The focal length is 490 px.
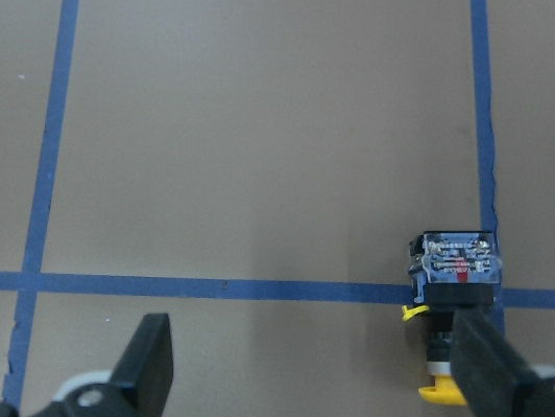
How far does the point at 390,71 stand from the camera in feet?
0.918

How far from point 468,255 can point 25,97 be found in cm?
25.1

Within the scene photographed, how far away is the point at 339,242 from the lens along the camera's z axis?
259 millimetres

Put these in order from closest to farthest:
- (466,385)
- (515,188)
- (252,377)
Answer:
1. (466,385)
2. (252,377)
3. (515,188)

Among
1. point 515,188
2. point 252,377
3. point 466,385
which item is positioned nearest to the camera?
point 466,385

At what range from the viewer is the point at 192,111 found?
0.897 ft

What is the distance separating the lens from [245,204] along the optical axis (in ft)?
0.861

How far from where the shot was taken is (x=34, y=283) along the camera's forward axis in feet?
0.827

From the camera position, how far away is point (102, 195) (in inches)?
10.33

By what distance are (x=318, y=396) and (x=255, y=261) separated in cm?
7.4

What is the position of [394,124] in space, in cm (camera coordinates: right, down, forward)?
(6.5, -4.7, 27.3)

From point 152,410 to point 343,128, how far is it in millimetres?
190

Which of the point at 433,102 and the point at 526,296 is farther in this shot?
the point at 433,102

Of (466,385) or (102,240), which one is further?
(102,240)

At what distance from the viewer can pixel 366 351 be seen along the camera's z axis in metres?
0.247

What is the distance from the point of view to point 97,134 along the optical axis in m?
0.270

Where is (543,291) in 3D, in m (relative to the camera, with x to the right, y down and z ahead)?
(0.139, 0.043, 0.255)

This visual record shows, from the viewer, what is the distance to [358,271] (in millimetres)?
256

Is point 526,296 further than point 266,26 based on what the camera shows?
No

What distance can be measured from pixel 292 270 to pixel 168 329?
0.121 metres

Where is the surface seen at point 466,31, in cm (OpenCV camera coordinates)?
(11.1, -10.3, 28.6)

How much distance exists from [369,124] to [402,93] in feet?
0.088

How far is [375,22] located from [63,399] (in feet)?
0.849
